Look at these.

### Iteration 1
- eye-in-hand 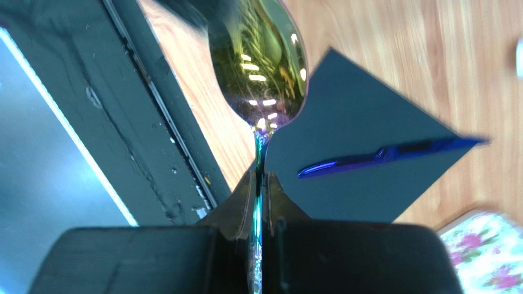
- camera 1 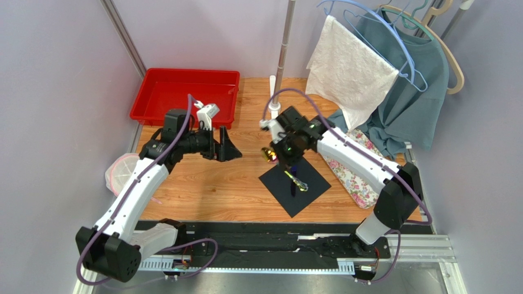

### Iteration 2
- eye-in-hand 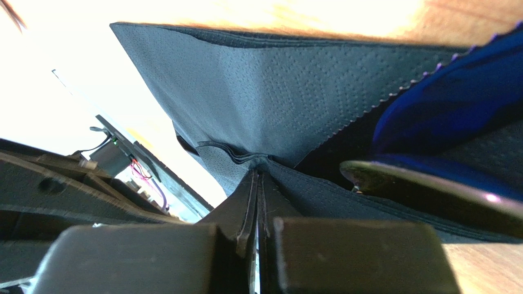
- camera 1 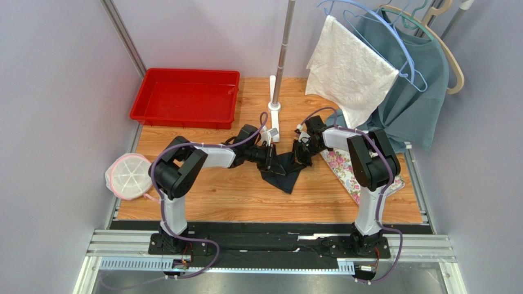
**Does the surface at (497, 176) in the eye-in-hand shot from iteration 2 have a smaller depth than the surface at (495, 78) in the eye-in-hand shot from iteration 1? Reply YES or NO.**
YES

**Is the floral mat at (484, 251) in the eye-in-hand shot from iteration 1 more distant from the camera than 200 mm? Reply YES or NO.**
YES

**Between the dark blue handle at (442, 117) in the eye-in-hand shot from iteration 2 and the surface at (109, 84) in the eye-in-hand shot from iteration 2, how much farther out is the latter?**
232 mm

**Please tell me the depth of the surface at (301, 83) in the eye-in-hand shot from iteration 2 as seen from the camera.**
84 mm

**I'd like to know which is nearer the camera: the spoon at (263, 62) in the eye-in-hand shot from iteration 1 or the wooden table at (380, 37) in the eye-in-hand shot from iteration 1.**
The spoon

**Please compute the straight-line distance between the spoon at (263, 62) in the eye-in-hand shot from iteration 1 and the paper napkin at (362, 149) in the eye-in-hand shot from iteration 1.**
243 mm

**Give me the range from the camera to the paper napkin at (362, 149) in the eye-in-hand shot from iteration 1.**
309 mm

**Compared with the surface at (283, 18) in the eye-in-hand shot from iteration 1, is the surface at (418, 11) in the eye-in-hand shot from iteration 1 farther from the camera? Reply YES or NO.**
YES

